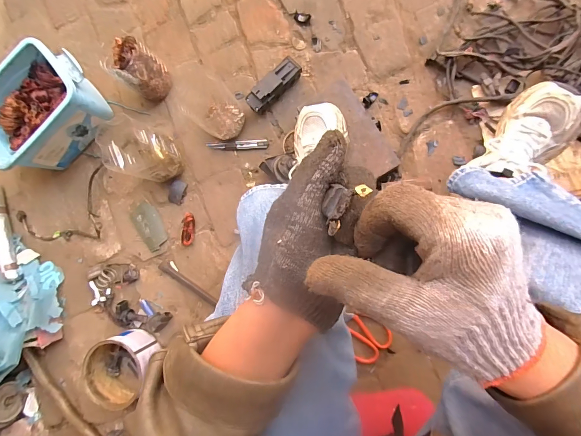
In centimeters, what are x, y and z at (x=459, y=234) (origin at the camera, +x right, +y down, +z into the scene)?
(8.0, 0.8, 15.6)

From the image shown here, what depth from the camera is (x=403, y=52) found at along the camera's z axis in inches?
28.45

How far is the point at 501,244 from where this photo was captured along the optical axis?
0.155 metres

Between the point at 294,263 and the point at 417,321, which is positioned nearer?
the point at 417,321

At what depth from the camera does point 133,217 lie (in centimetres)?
84.3

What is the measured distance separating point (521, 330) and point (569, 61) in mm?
712

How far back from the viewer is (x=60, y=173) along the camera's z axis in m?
0.886

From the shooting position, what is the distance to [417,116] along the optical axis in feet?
2.358

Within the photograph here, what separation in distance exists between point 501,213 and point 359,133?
0.552 meters

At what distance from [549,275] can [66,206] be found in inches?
39.86

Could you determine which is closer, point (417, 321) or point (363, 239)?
point (417, 321)

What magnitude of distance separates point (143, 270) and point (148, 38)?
584 millimetres

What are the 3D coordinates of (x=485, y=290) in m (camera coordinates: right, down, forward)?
(0.093, 0.035, 0.158)

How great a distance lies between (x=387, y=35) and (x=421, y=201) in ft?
2.298

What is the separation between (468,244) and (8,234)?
1102 millimetres

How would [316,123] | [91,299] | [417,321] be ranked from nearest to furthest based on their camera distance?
[417,321] → [316,123] → [91,299]

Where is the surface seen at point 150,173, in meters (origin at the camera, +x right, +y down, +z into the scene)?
(-0.326, -0.102, 0.774)

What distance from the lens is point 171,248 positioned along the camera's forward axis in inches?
32.73

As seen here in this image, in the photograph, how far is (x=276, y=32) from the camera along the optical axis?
783 mm

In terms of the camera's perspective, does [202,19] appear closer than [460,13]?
No

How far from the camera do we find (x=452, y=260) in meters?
0.158

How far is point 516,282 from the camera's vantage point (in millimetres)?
164

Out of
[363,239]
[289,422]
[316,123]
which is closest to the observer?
[363,239]
